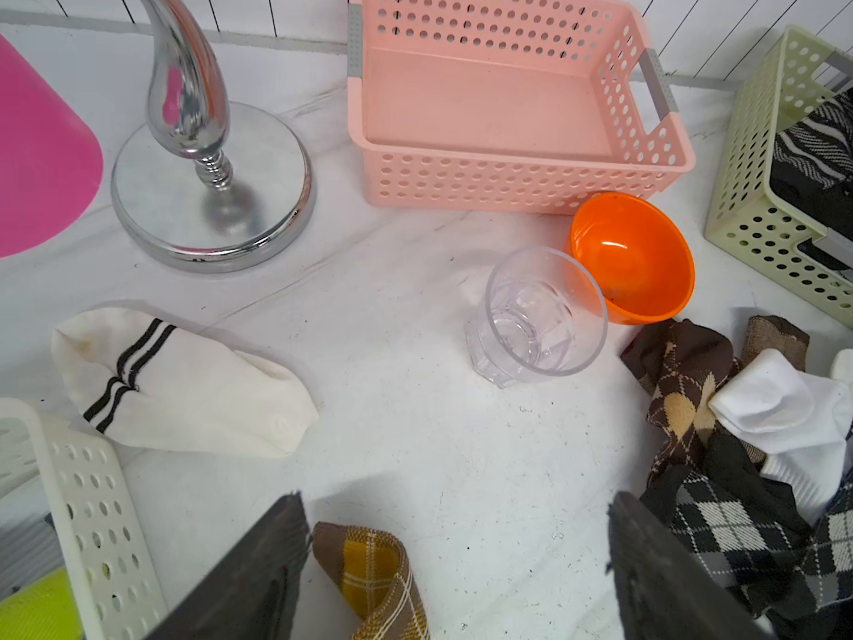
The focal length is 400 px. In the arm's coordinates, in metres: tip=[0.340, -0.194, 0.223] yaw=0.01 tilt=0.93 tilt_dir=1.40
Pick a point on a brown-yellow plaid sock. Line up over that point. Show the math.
Brown-yellow plaid sock: at (376, 574)
Going straight down, the gripper lands at: (373, 494)
Gap right in the image ~ 0.002 m
Gap up in the image ~ -0.038 m
Image right, in the arm's axes = (cos(yaw), sin(yaw)) = (cos(0.01), sin(0.01)) = (1.000, 0.010)
Image up, in the arm's axes = (-sin(yaw), cos(yaw)) = (-0.010, 1.000)
Move = gap right * image right + gap up * image up = 0.002 * (1.000, 0.010) + (-0.038) * (-0.010, 1.000) = (0.002, -0.038) m
Goal = tip + move = (0.340, -0.194) + (0.002, -0.038) = (0.342, -0.232) m
Distance to move = sqrt(0.002**2 + (-0.038)**2) = 0.038 m
Already lined up (within 0.02 m)? 0.038 >= 0.02, so no
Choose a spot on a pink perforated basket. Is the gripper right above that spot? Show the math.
Pink perforated basket: at (500, 180)
Going straight down, the gripper lands at: (373, 494)
Gap right in the image ~ 0.086 m
Gap up in the image ~ 0.218 m
Image right, in the arm's axes = (cos(yaw), sin(yaw)) = (cos(0.01), sin(0.01)) = (1.000, 0.010)
Image up, in the arm's axes = (-sin(yaw), cos(yaw)) = (-0.010, 1.000)
Move = gap right * image right + gap up * image up = 0.086 * (1.000, 0.010) + 0.218 * (-0.010, 1.000) = (0.084, 0.219) m
Goal = tip + move = (0.340, -0.194) + (0.084, 0.219) = (0.424, 0.025) m
Distance to move = sqrt(0.084**2 + 0.219**2) = 0.235 m
Lined up (within 0.02 m)? 0.235 >= 0.02, so no
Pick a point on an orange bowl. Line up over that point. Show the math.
Orange bowl: at (636, 259)
Going straight down, the gripper lands at: (373, 494)
Gap right in the image ~ 0.224 m
Gap up in the image ~ 0.178 m
Image right, in the arm's axes = (cos(yaw), sin(yaw)) = (cos(0.01), sin(0.01)) = (1.000, 0.010)
Image up, in the arm's axes = (-sin(yaw), cos(yaw)) = (-0.010, 1.000)
Move = gap right * image right + gap up * image up = 0.224 * (1.000, 0.010) + 0.178 * (-0.010, 1.000) = (0.222, 0.180) m
Goal = tip + move = (0.340, -0.194) + (0.222, 0.180) = (0.562, -0.014) m
Distance to move = sqrt(0.222**2 + 0.180**2) = 0.286 m
Already lined up (within 0.02 m)? 0.286 >= 0.02, so no
